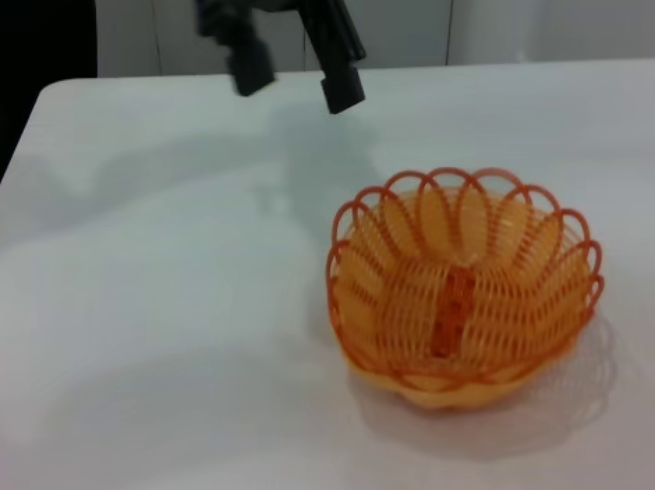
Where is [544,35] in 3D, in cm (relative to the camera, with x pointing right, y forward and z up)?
(34.6, 136.2, 33.5)

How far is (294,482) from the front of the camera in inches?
14.81

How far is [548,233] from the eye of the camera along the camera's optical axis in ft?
1.597

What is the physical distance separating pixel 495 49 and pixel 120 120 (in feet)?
3.542

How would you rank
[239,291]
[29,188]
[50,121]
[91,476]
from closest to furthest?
[91,476] < [239,291] < [29,188] < [50,121]

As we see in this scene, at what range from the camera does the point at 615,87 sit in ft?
2.508

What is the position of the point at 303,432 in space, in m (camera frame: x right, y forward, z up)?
(-0.012, 0.401, -0.089)

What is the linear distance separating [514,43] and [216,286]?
114.2 cm

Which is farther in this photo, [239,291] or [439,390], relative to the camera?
[239,291]

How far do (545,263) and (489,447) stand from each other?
0.126 meters

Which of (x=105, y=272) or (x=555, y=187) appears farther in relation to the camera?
(x=555, y=187)

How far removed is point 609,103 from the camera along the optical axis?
734 mm

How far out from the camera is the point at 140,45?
1.795m

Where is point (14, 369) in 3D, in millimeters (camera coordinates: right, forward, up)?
(-159, 429, -64)

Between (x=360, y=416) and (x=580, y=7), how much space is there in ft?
3.187

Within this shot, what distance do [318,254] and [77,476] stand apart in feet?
0.688

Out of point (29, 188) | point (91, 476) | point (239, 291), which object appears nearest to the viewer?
point (91, 476)

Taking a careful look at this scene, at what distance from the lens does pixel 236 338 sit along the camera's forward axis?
0.456 m

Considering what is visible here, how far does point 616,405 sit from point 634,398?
1.2 centimetres

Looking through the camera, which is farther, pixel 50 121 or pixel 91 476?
pixel 50 121

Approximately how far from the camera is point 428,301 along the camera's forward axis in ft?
1.535

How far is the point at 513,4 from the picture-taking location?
1487mm

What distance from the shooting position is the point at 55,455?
0.383m
